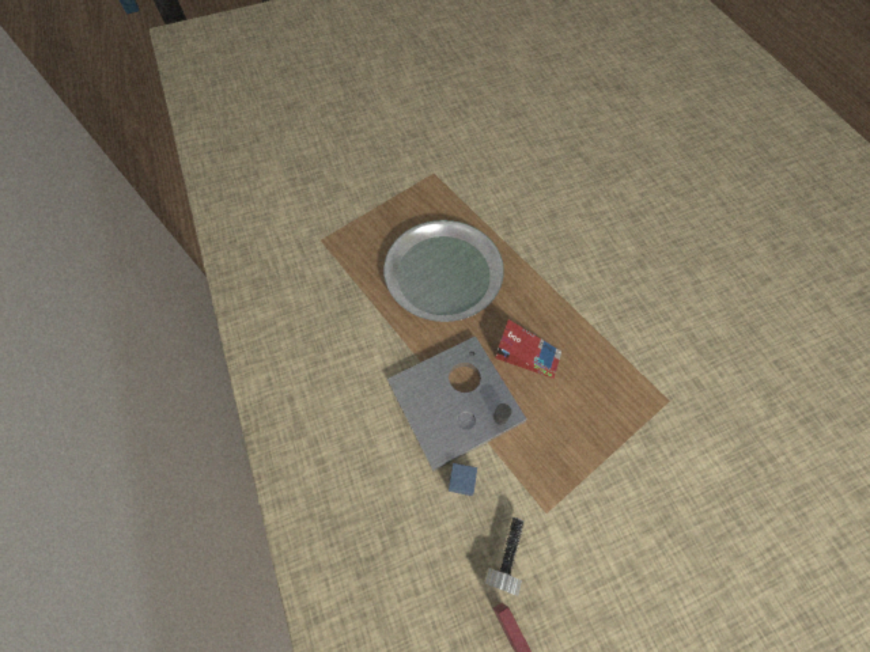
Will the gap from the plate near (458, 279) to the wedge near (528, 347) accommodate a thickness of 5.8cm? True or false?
False
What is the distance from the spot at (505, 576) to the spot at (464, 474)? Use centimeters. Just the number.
11.3
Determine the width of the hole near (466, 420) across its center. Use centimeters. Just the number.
2.4
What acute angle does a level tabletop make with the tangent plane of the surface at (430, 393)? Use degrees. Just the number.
0
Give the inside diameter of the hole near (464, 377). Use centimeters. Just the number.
4.3
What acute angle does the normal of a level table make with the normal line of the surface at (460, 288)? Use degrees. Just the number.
0
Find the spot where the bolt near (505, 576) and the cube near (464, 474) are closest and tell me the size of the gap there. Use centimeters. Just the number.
5.0
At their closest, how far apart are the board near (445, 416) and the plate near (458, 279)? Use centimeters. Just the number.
2.8
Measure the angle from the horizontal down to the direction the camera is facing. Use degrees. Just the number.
64
